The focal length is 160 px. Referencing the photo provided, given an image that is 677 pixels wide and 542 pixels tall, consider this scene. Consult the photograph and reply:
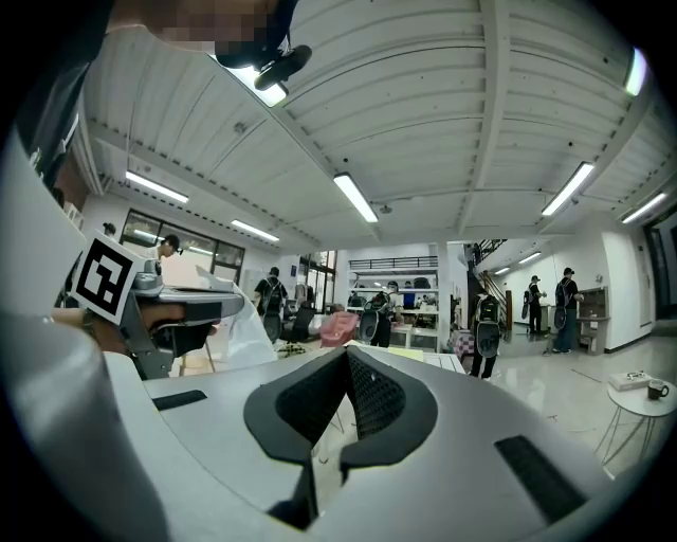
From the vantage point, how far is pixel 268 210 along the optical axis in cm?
304.2

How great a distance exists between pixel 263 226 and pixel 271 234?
1.809 ft

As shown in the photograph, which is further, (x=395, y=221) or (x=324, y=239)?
(x=324, y=239)

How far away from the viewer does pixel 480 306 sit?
5.813 feet

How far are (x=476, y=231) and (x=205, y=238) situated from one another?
6.936m

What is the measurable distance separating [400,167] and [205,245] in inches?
202.14

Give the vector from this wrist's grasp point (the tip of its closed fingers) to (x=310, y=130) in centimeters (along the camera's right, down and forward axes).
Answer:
(-36.6, -155.1, 126.4)

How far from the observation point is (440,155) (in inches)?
58.46

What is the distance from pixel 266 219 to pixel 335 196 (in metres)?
1.687

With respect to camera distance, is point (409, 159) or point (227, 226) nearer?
point (409, 159)

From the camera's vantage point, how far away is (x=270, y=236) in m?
3.578

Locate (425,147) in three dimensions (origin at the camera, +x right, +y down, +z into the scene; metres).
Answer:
(0.908, -1.391, 1.433)

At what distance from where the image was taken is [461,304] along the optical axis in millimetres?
4384

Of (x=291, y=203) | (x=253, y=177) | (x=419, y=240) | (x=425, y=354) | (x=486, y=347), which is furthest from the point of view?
(x=419, y=240)

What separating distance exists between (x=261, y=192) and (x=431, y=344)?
449.8 cm

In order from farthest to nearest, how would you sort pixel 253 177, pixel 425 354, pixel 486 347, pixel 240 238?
1. pixel 240 238
2. pixel 253 177
3. pixel 486 347
4. pixel 425 354

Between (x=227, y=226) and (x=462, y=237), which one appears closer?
(x=462, y=237)

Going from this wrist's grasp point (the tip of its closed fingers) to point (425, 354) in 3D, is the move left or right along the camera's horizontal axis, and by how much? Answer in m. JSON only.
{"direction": "right", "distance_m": 0.608}

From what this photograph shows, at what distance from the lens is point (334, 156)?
1.721m

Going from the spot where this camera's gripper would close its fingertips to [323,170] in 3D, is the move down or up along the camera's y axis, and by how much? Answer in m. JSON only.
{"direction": "up", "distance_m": 1.228}

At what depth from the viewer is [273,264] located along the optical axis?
5.412 meters

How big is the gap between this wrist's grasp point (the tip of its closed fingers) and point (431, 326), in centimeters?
506.0

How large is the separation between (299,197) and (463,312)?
5.427m

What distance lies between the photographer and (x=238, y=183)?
217.3 centimetres

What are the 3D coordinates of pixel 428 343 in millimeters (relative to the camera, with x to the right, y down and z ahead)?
(1828, 1595, 3097)

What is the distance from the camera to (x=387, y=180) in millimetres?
2076

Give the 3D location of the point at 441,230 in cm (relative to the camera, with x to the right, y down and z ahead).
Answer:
(217.9, -91.6, 325.3)
